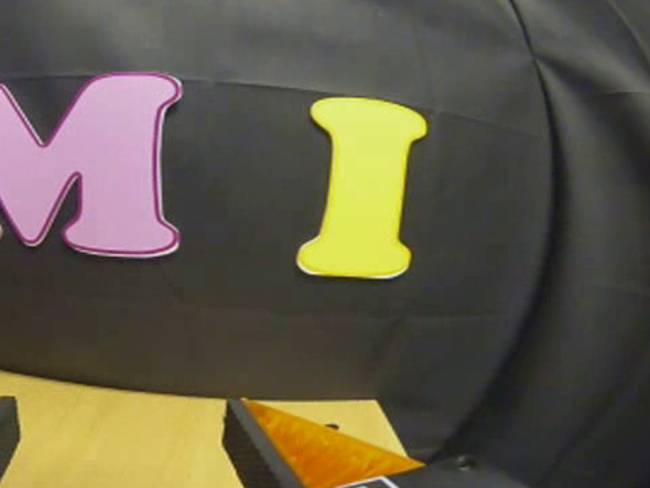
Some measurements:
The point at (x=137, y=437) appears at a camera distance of 456 millimetres.
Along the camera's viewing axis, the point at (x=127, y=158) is 475 millimetres out.
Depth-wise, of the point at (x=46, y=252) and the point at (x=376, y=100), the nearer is the point at (x=46, y=252).
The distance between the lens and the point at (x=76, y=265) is 480 millimetres.
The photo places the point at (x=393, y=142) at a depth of 589 millimetres.
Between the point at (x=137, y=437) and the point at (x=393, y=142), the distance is 598 millimetres.
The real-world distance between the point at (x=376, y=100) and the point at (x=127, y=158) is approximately 376 millimetres.
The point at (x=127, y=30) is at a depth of 447 millimetres.
